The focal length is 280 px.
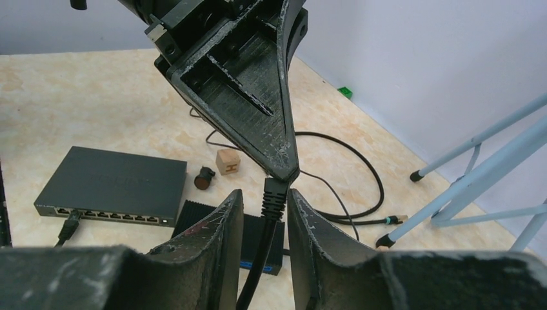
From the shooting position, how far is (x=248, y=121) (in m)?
0.154

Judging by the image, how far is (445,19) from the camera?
559 mm

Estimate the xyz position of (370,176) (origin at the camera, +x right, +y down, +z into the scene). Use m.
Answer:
(0.190, 0.039, 0.548)

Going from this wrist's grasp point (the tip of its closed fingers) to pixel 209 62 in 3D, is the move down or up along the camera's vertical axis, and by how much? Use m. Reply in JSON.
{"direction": "up", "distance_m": 0.072}

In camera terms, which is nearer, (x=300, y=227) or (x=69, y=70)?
(x=300, y=227)

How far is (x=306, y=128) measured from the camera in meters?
0.605

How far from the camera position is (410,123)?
0.673m

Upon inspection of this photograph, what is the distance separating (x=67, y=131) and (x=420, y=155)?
0.719 m

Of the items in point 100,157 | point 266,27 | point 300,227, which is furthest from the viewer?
point 100,157

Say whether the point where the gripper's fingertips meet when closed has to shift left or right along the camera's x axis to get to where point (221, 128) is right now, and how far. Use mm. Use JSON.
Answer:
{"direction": "left", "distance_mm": 24}

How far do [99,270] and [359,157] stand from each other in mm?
584

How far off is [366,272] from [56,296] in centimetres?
3.9

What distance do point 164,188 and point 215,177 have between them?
0.285 feet

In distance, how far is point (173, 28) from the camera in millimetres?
144

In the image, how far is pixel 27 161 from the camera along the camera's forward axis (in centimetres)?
38.1

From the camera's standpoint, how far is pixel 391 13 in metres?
0.636

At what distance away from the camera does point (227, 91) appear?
160 mm

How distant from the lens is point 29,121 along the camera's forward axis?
430 millimetres

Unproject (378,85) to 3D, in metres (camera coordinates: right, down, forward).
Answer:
(0.267, -0.182, 0.711)

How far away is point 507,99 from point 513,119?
182 mm

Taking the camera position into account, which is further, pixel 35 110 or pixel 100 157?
pixel 35 110

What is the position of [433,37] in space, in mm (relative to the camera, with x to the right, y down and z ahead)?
(339, -252, 584)

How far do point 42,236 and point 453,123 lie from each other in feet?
2.403

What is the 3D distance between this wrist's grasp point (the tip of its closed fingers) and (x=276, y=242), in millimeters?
232

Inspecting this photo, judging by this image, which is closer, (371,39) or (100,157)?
(100,157)

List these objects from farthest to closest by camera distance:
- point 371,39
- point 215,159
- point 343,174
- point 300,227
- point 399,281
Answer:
point 371,39
point 343,174
point 215,159
point 300,227
point 399,281

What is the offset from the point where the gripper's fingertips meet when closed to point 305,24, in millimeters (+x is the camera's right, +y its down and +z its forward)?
(26, -113, 46)
